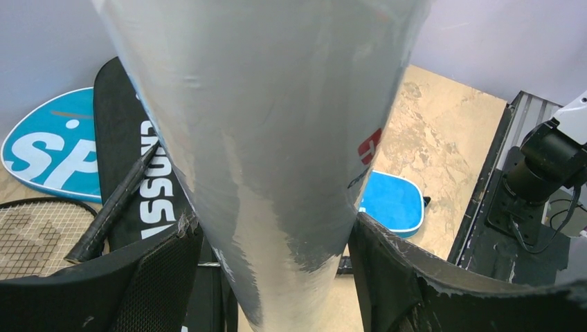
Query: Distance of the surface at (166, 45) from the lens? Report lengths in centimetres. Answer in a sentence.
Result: The surface at (166, 45) lies at roughly 5.0 cm from the camera.
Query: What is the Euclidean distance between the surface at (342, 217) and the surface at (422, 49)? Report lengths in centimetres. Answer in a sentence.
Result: From the surface at (342, 217) to the surface at (422, 49) it is 74.3 cm.
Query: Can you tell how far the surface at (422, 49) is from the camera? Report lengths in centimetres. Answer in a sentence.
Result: From the viewpoint of this photo, the surface at (422, 49) is 71.5 cm away.
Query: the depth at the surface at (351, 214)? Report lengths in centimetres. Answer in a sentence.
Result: The surface at (351, 214) sits 10.5 cm from the camera.
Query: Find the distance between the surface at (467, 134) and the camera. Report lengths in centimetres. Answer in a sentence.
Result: The surface at (467, 134) is at a depth of 57.7 cm.
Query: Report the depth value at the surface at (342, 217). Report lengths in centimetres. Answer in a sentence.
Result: The distance between the lens and the surface at (342, 217) is 10.1 cm.
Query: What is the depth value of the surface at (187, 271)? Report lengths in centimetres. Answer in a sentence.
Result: In camera coordinates, the surface at (187, 271) has a depth of 12.7 cm.
